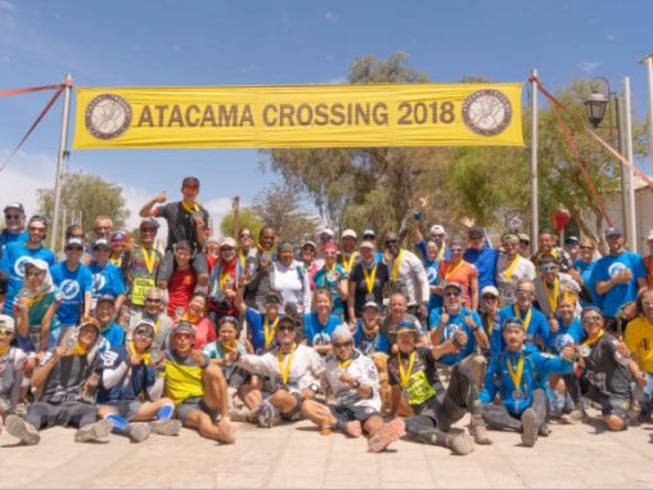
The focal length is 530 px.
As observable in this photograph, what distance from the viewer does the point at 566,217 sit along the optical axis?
10.1 m

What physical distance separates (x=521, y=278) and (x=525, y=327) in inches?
51.2

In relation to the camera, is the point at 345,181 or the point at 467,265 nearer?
the point at 467,265

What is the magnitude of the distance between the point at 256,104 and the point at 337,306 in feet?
11.6

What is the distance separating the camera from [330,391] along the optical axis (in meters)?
5.71

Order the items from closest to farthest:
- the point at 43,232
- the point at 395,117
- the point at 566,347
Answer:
the point at 566,347, the point at 43,232, the point at 395,117

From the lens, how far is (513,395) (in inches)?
216

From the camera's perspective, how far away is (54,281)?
20.7ft

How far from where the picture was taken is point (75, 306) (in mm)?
6331

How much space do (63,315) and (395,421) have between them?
407 centimetres

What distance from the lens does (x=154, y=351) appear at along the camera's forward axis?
6132 mm

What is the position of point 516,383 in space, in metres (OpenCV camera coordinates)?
(1.95, 1.42, 5.45)

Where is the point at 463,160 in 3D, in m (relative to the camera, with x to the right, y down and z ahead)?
(6.35, -3.94, 24.69)

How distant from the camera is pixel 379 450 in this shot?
471cm

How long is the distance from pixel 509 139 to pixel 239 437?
5.93 m

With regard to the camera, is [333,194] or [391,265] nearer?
[391,265]

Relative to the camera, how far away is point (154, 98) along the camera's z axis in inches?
337

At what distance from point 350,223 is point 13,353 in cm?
2157

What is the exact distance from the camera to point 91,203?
5656 cm

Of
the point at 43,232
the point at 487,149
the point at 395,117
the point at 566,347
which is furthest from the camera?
the point at 487,149

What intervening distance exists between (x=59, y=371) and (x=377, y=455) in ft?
11.2

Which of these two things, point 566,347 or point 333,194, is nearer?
point 566,347

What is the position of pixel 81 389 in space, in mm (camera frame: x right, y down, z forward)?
(-2587, 1521, 5656)
